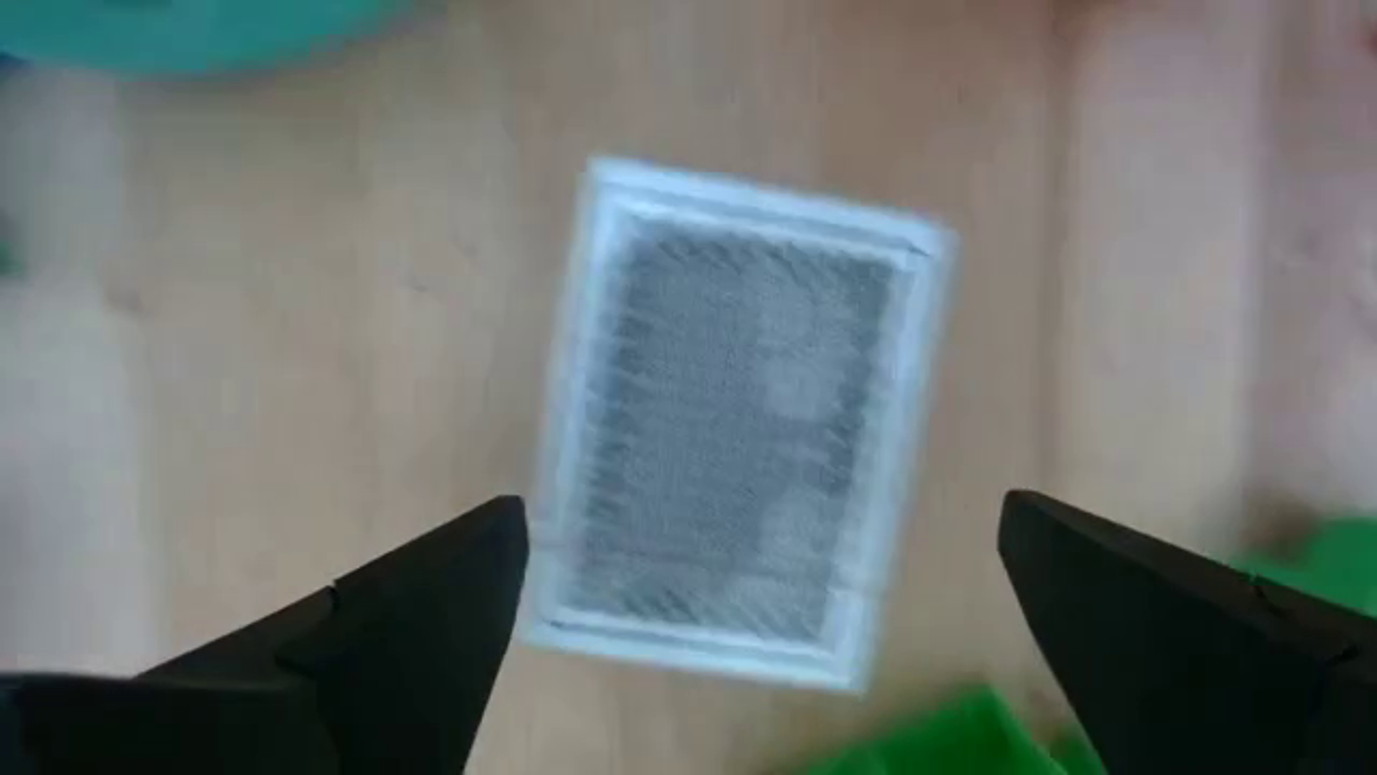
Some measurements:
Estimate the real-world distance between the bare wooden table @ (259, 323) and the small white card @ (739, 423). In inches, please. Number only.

4.0

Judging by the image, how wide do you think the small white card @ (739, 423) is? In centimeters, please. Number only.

8.0

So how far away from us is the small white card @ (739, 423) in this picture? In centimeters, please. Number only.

14.9

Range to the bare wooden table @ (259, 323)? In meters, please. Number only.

0.141

